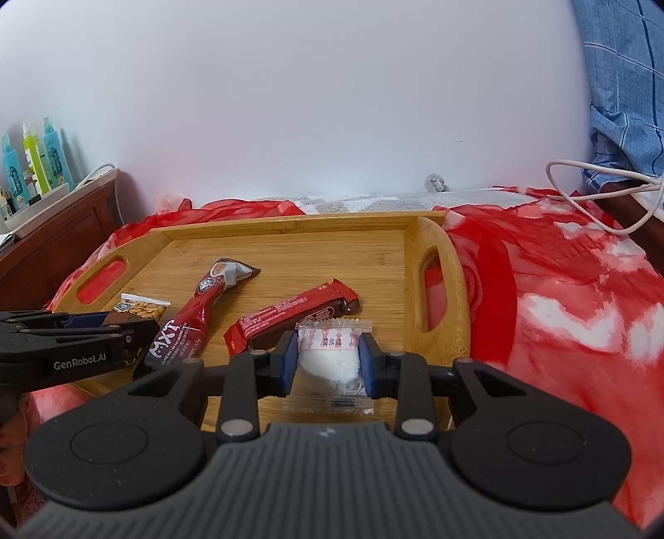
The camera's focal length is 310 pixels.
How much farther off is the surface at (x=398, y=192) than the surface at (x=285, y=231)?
Roughly 18.2 centimetres farther from the camera.
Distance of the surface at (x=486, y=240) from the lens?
Maybe 25.9 centimetres.
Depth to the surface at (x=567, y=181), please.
The camera is 41.0 centimetres from the surface at (x=567, y=181).
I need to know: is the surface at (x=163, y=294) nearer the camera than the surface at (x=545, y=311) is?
no
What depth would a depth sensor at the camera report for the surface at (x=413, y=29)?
Roughly 35.7 centimetres.
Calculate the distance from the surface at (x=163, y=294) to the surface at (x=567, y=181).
Around 61.8 centimetres, point to point.
